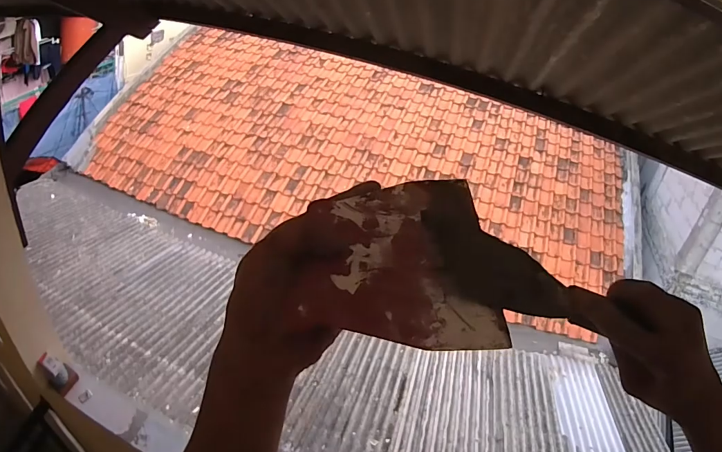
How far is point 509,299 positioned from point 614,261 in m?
4.75

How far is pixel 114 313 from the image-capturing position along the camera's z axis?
2.90 meters

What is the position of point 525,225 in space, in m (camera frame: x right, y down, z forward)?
(1.773, -0.004, 4.390)

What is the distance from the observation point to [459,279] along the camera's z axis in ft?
0.85

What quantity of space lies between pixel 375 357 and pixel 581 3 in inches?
121.20

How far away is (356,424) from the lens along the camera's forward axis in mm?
2549

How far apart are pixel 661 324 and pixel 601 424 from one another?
3.22m

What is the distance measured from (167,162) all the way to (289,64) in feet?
7.40

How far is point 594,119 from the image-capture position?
1116 mm

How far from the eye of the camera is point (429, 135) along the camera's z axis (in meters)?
4.99

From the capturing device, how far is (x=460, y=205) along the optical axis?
12.70 inches

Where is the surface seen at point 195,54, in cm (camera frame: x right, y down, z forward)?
(-272.6, -265.6, 608.8)

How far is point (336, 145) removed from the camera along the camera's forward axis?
4862 mm

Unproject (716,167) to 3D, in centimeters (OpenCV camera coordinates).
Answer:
(109.4, -17.8, 98.3)

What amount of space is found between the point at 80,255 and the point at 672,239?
20.772ft

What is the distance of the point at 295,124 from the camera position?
5.15 metres

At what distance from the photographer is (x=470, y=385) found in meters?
3.10

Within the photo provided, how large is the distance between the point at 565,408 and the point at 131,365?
3.09 m
